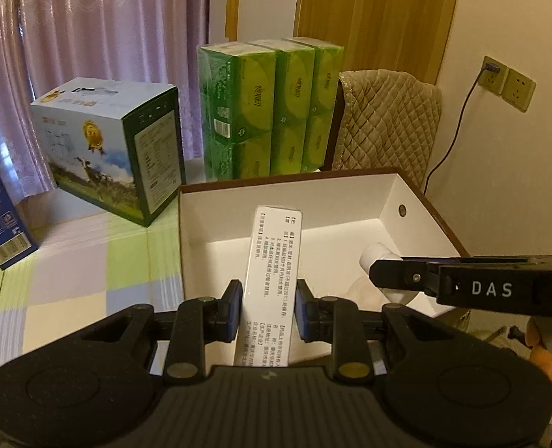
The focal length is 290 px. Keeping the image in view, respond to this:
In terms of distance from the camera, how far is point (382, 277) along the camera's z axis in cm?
18.2

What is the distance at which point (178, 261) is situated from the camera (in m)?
0.422

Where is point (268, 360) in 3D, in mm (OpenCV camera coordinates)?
(-3, 65, 130)

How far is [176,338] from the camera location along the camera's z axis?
0.075m

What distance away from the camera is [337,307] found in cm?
9.9

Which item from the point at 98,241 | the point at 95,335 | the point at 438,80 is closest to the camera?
the point at 95,335

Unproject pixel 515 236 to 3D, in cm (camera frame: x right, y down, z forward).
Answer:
(67.5, 4.1, 62.6)

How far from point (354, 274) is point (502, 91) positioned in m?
0.650

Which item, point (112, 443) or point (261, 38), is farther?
point (261, 38)

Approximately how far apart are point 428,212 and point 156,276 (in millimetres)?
408

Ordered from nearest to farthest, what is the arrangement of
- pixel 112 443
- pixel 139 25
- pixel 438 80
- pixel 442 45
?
pixel 112 443 → pixel 442 45 → pixel 438 80 → pixel 139 25

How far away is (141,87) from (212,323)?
427 millimetres

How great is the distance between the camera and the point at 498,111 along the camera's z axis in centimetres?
58.2

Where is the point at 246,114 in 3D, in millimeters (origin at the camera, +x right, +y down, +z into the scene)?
(-42, -159, 403)

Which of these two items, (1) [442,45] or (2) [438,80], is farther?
(2) [438,80]

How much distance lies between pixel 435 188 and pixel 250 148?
2.343ft

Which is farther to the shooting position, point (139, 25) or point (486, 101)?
point (139, 25)

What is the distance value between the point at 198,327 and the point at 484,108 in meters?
0.881

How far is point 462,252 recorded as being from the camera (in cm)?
33.3

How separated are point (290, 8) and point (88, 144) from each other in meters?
0.465

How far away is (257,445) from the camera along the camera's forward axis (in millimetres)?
40

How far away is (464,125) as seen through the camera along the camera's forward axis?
0.703m

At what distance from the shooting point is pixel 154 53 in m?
1.071
